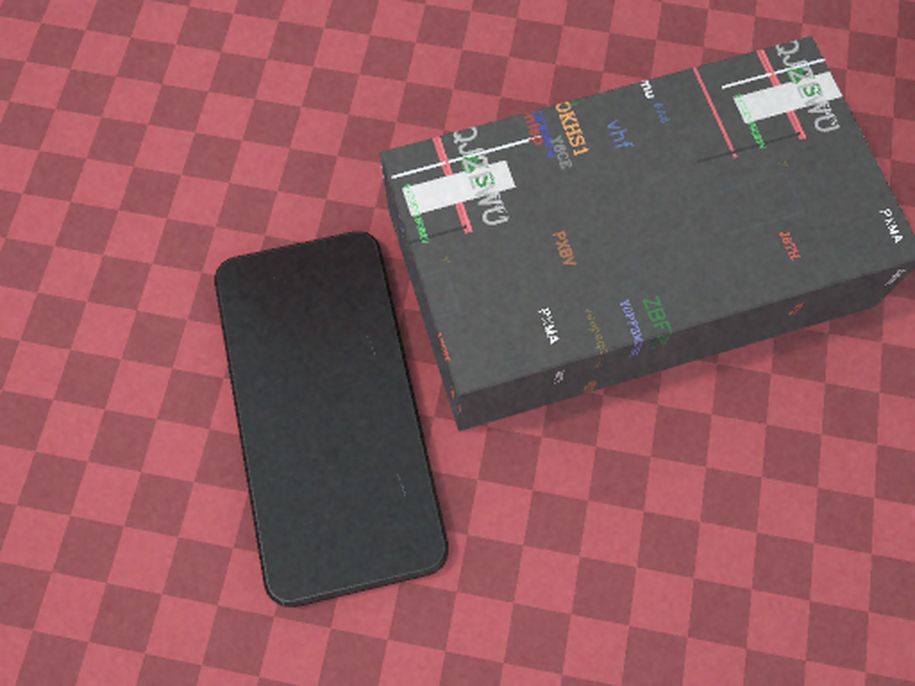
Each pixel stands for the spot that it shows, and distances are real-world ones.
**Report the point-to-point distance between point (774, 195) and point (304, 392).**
roughly 193 millimetres

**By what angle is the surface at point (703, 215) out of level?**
roughly 0 degrees

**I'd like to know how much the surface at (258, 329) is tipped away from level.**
roughly 0 degrees

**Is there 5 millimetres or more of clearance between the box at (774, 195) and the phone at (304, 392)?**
yep

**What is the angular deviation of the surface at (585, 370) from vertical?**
roughly 0 degrees

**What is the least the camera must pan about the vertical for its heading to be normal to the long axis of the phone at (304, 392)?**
roughly 77 degrees

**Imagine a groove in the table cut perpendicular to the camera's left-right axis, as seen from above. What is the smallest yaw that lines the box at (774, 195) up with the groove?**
roughly 74 degrees

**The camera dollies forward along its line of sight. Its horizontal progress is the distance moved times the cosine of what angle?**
roughly 70 degrees

